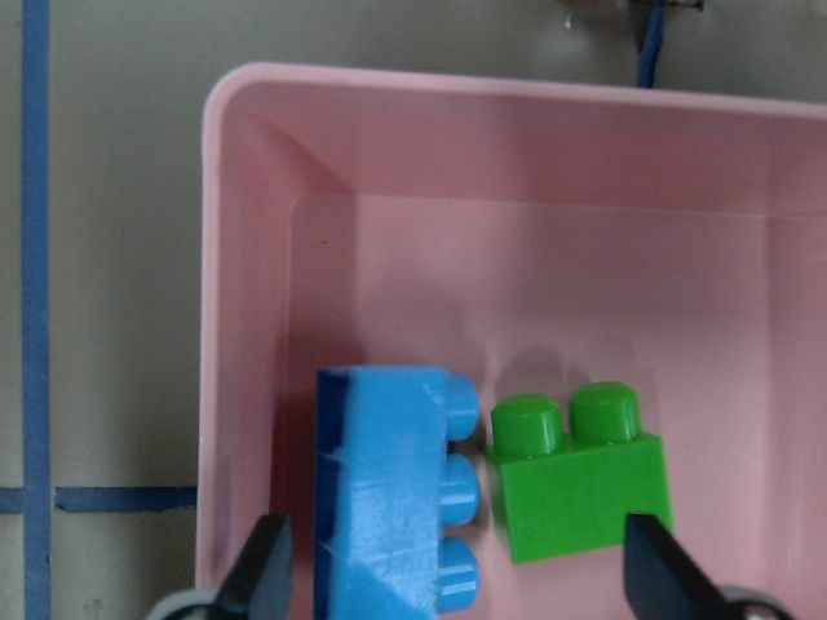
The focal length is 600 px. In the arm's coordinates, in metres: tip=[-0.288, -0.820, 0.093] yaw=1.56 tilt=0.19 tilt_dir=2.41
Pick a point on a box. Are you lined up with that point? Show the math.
Box: pixel (521, 235)
Going straight down, the gripper lands at: (439, 485)
Gap right in the image: about 0.043 m
Gap up in the image: about 0.091 m
Image right, in the arm's axes = (cos(yaw), sin(yaw)) = (cos(1.56), sin(1.56)) = (0.011, 1.000)
Image up, in the arm's axes = (-sin(yaw), cos(yaw)) = (-1.000, 0.011)
Move = gap right * image right + gap up * image up = 0.043 * (0.011, 1.000) + 0.091 * (-1.000, 0.011) = (-0.091, 0.044) m
Goal = tip + move = (-0.288, -0.820) + (-0.091, 0.044) = (-0.379, -0.776) m
Distance to move = sqrt((-0.091)^2 + 0.044^2) = 0.101 m
Lined up (within 0.02 m)? 0.101 >= 0.02, so no
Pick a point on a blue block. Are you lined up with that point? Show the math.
Blue block: pixel (392, 487)
Going straight down, the gripper lands at: (439, 485)
Gap right in the image: about -0.017 m
Gap up in the image: about 0.001 m
Image right, in the arm's axes = (cos(yaw), sin(yaw)) = (cos(1.56), sin(1.56)) = (0.011, 1.000)
Image up, in the arm's axes = (-sin(yaw), cos(yaw)) = (-1.000, 0.011)
Move = gap right * image right + gap up * image up = -0.017 * (0.011, 1.000) + 0.001 * (-1.000, 0.011) = (-0.001, -0.017) m
Goal = tip + move = (-0.288, -0.820) + (-0.001, -0.017) = (-0.289, -0.837) m
Distance to move = sqrt((-0.001)^2 + (-0.017)^2) = 0.017 m
Lined up (within 0.02 m)? 0.017 < 0.02, so yes
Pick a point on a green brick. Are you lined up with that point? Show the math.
Green brick: pixel (564, 490)
Going straight down, the gripper lands at: (439, 485)
Gap right in the image: about 0.048 m
Gap up in the image: about -0.007 m
Image right, in the arm's axes = (cos(yaw), sin(yaw)) = (cos(1.56), sin(1.56)) = (0.011, 1.000)
Image up, in the arm's axes = (-sin(yaw), cos(yaw)) = (-1.000, 0.011)
Move = gap right * image right + gap up * image up = 0.048 * (0.011, 1.000) + (-0.007) * (-1.000, 0.011) = (0.008, 0.048) m
Goal = tip + move = (-0.288, -0.820) + (0.008, 0.048) = (-0.280, -0.772) m
Distance to move = sqrt(0.008^2 + 0.048^2) = 0.049 m
Lined up (within 0.02 m)? 0.049 >= 0.02, so no
